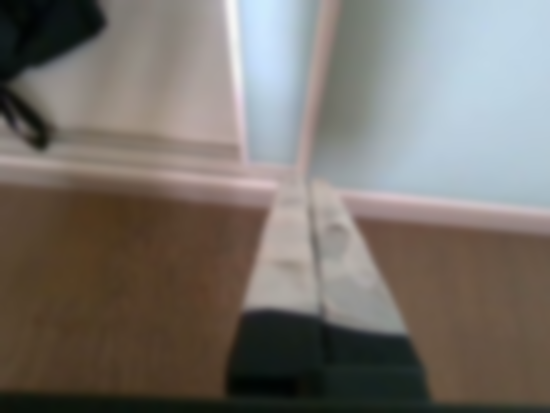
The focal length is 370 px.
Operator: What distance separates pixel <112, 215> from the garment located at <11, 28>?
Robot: Approx. 41.9 cm.
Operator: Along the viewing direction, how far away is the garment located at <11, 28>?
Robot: Approx. 72.4 cm.
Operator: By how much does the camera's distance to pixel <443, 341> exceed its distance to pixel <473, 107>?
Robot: Approx. 20.3 cm.
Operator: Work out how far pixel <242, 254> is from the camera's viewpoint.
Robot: Approx. 75.1 cm.
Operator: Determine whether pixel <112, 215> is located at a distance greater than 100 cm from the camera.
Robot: Nope.
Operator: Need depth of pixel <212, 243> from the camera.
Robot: Approx. 75.7 cm.
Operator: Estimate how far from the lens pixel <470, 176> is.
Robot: Approx. 65.9 cm.
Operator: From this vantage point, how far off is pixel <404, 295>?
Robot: Approx. 74.7 cm.
